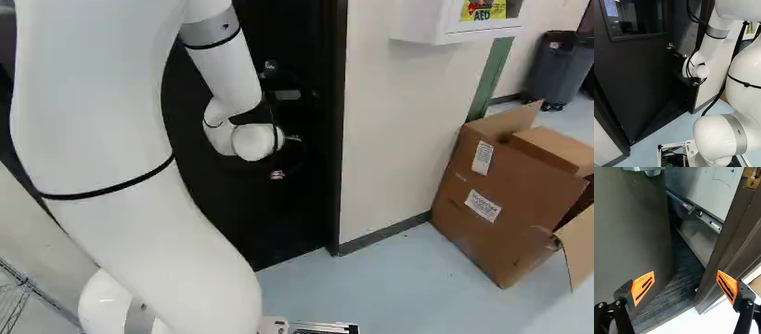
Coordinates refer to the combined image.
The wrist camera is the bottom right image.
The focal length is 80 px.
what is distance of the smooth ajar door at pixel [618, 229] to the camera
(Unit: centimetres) That's 36.0 cm.
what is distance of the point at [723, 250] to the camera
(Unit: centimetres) That's 25.7 cm.
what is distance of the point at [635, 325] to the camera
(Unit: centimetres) That's 74.2 cm.
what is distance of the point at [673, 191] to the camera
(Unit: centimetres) That's 126.0 cm.
